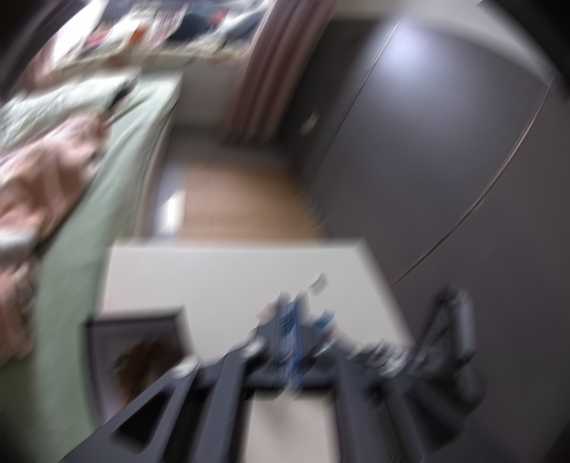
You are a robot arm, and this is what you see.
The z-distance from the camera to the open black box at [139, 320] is 6.5 in.
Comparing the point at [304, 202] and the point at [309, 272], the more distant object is the point at [304, 202].
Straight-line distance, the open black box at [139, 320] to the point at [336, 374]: 7.3 in.
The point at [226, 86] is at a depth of 47.0 in.
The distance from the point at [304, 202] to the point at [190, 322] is 43.6 in.
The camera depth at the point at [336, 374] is 2.6 in.
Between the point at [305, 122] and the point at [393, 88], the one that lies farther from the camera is the point at [305, 122].
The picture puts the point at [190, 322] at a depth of 9.1 in.
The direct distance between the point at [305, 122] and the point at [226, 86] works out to 25.0 in.
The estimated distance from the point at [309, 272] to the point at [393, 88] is 33.3 in.
